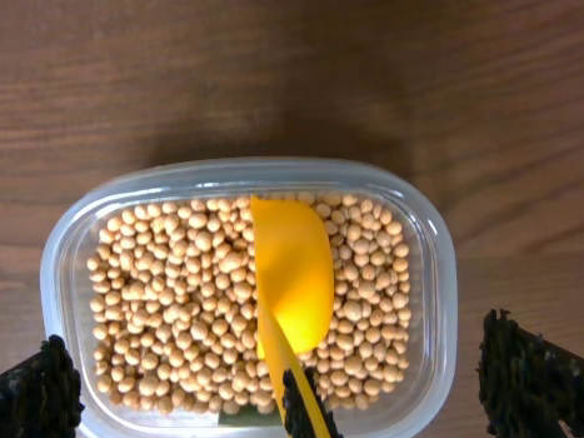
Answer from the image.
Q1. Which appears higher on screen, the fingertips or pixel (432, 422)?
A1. The fingertips.

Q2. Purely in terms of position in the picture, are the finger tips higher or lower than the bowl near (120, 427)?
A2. Higher.

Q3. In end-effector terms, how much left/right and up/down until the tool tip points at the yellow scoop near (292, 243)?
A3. Right: 1.0 centimeters, then up: 0.2 centimeters.

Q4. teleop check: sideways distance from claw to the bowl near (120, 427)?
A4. Left: 6.1 centimeters.

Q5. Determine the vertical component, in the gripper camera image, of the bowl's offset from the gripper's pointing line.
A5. Down: 7.8 centimeters.

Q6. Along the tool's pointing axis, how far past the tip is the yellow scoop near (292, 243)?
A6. 6.1 centimeters.

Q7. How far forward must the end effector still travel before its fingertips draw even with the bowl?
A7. 4.7 centimeters.

